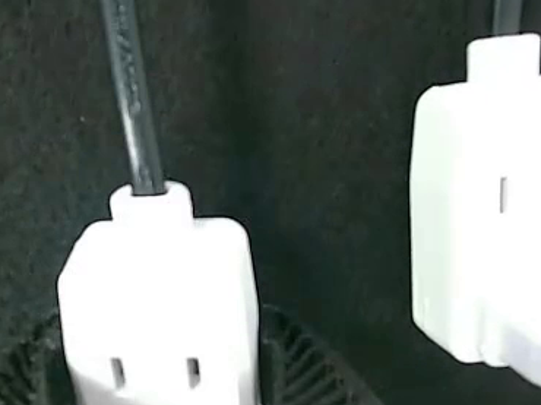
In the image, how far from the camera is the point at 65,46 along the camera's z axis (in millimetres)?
120

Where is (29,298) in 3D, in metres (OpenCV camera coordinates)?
(-0.047, 0.019, 0.125)

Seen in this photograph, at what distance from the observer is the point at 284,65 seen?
12.9 centimetres

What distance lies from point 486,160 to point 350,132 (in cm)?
2.6

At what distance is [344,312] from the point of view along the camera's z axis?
140mm

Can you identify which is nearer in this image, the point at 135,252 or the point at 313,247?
the point at 135,252

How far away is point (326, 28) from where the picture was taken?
0.129 m

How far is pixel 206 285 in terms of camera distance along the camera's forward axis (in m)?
0.104

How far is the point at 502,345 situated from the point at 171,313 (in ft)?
0.197

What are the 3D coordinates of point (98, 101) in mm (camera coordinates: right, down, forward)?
(-32, -19, 123)

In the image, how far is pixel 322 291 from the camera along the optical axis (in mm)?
138

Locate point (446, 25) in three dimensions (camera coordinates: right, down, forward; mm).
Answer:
(33, -34, 134)

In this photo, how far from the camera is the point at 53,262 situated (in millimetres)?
125

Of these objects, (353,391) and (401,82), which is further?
(401,82)

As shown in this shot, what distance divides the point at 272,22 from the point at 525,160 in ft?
0.167

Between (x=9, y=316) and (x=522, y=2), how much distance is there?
117mm

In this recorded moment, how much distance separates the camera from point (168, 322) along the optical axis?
105 mm

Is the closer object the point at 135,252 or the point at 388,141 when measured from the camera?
the point at 135,252

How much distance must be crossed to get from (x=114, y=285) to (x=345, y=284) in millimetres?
54

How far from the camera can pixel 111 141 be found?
4.90 inches

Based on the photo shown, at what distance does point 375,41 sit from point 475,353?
0.201ft
